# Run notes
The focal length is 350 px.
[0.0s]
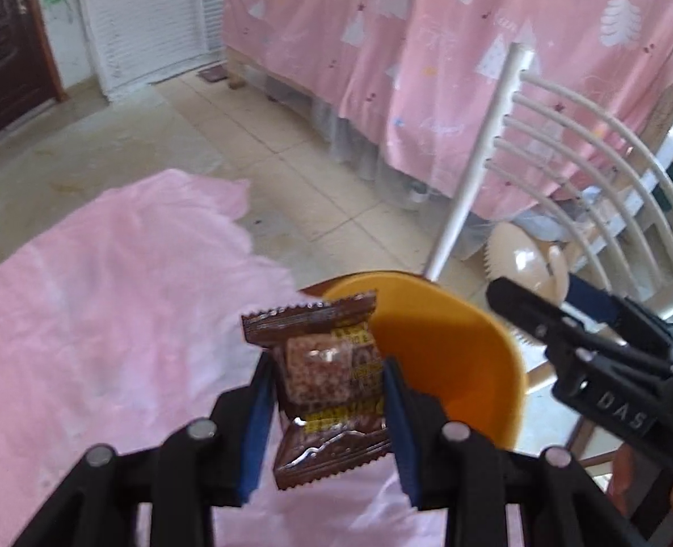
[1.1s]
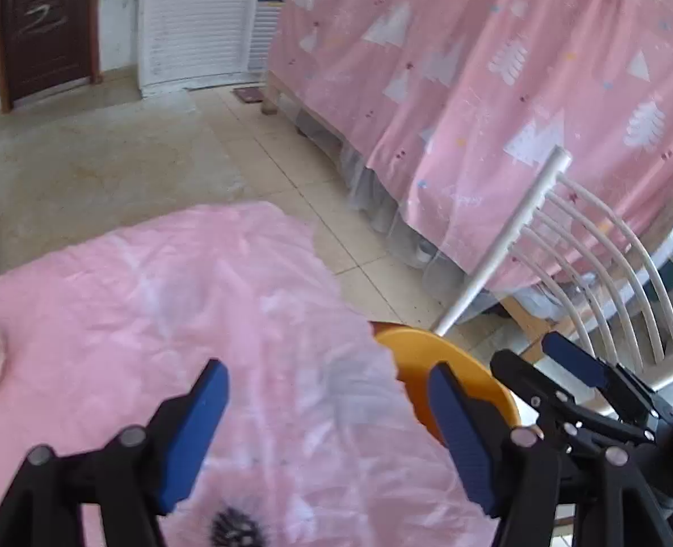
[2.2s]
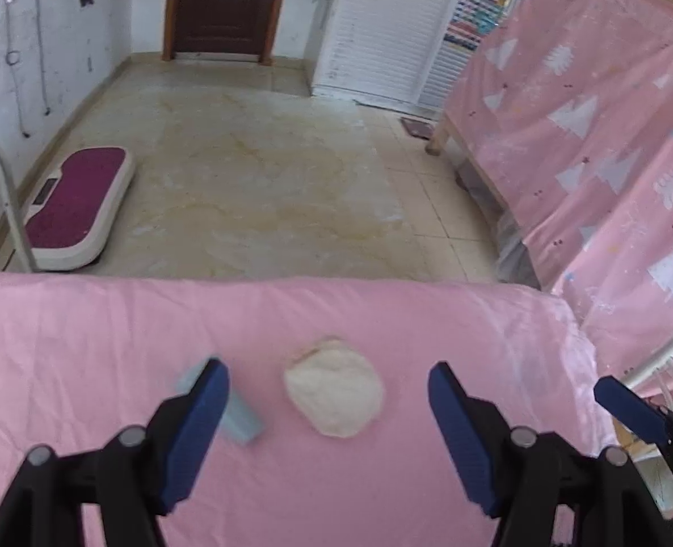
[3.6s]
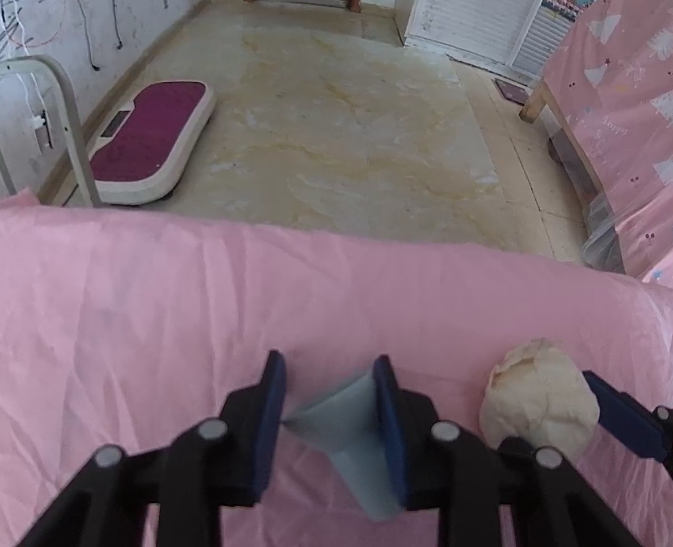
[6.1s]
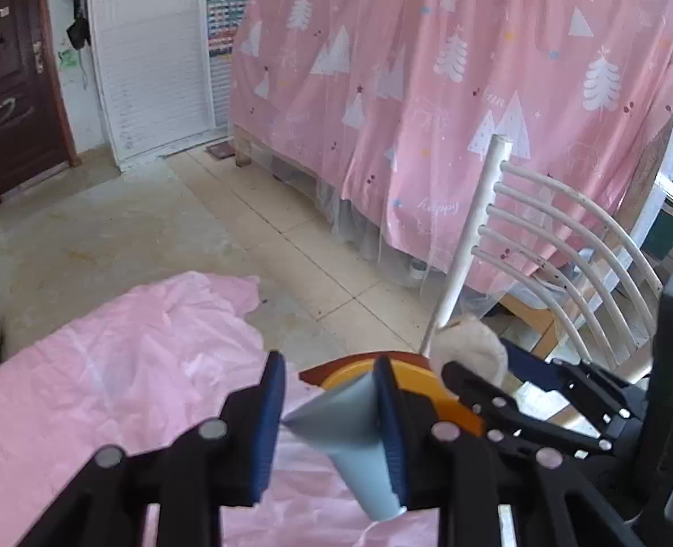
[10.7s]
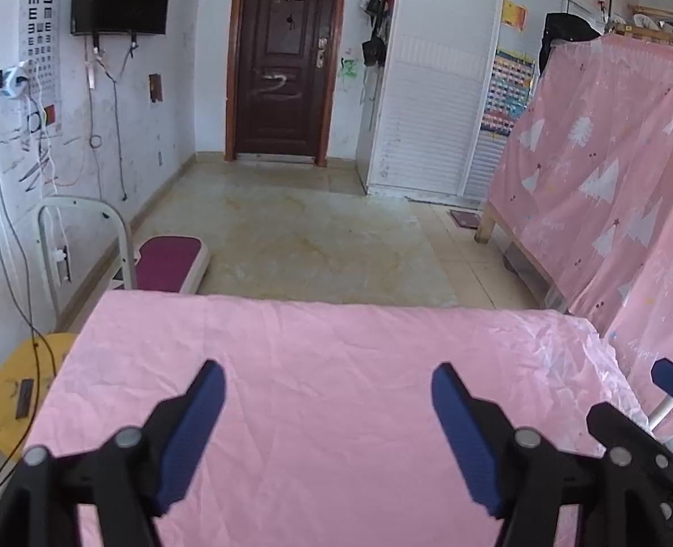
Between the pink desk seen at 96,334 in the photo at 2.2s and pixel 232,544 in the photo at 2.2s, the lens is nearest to pixel 232,544 in the photo at 2.2s.
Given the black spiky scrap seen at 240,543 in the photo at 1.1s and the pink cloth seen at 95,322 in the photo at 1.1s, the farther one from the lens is the pink cloth.
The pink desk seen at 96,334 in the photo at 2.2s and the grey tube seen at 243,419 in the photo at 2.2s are 108 mm apart.
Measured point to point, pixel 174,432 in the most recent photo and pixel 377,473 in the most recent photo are 181 mm apart.
